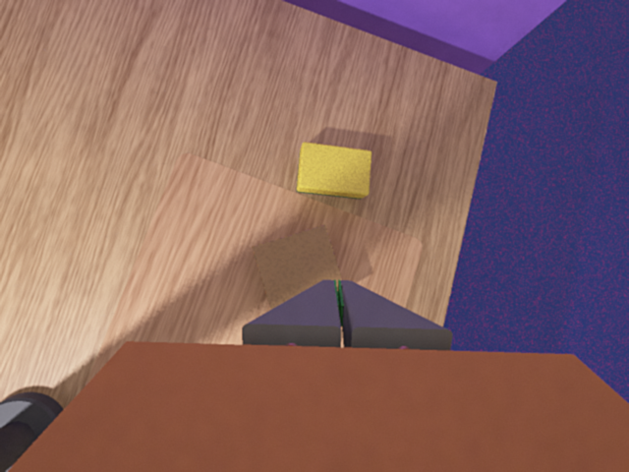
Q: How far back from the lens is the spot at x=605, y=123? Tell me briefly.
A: Around 57.5 in.
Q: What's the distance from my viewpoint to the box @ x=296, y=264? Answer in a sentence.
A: It's about 17.1 in away.
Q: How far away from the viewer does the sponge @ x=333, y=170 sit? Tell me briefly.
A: Around 18.0 in.
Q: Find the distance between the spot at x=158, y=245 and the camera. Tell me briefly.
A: 17.6 in, roughly.
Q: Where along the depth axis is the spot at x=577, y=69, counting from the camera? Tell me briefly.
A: Looks like 57.4 in.
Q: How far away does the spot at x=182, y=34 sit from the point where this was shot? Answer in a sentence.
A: The spot at x=182, y=34 sits about 18.7 in away.
